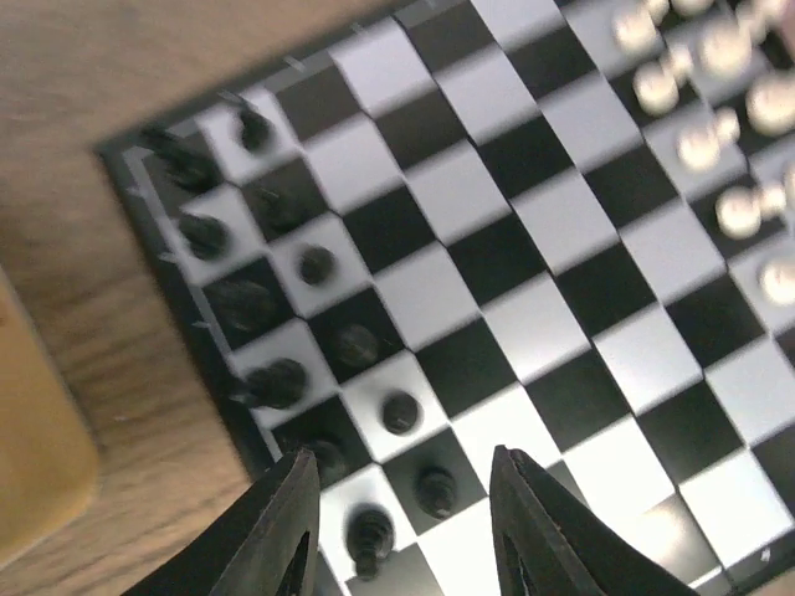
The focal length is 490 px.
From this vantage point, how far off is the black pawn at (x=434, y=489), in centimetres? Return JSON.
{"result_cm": 18.2}
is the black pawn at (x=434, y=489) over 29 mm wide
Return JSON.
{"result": false}
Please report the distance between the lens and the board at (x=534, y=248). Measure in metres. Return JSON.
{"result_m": 0.195}
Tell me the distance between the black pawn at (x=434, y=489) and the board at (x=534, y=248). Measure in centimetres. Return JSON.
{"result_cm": 10.1}
